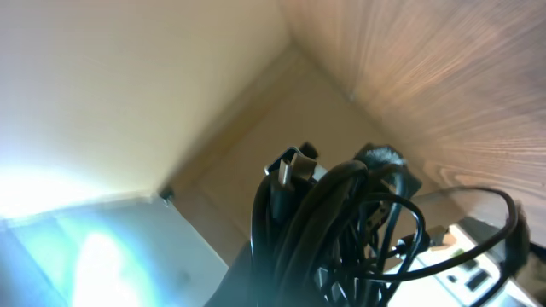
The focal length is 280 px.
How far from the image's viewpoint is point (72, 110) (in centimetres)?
48.8

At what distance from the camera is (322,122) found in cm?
92.3

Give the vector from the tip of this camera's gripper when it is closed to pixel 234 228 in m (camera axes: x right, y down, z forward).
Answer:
(-0.132, 0.245, 0.924)

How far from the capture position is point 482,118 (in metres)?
0.38

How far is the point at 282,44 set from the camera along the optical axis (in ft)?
2.93

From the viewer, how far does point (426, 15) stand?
0.31 metres

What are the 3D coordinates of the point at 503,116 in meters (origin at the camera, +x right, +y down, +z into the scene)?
(0.287, -0.045, 0.336)

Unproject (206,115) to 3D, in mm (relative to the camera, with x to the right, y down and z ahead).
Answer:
(-207, -120, 892)

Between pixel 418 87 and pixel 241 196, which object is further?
pixel 241 196

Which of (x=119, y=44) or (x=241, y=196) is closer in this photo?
(x=119, y=44)

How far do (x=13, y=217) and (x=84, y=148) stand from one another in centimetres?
22.3

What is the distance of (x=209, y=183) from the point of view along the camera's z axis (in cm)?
102.1

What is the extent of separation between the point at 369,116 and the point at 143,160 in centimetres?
70.9

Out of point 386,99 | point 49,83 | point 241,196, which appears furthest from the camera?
point 241,196

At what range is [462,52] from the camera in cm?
30.7

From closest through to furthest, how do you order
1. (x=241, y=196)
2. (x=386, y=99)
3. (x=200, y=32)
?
(x=200, y=32) → (x=386, y=99) → (x=241, y=196)

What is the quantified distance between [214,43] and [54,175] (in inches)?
17.95

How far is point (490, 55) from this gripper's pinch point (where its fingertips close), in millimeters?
319

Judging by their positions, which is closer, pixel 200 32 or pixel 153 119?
pixel 200 32

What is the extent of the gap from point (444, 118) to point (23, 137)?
71.3cm

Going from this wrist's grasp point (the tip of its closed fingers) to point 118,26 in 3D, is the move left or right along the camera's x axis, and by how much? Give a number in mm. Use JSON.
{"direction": "left", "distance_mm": 235}

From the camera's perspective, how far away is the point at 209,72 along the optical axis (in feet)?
2.36

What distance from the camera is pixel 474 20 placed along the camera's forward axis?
26.1 centimetres

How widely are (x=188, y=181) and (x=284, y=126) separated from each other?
1.365 feet

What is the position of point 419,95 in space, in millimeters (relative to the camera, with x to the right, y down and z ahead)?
(260, -99, 480)

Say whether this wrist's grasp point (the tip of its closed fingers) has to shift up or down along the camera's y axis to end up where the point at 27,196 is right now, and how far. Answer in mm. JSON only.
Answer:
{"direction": "down", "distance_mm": 59}

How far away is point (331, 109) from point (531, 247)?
6.412 ft
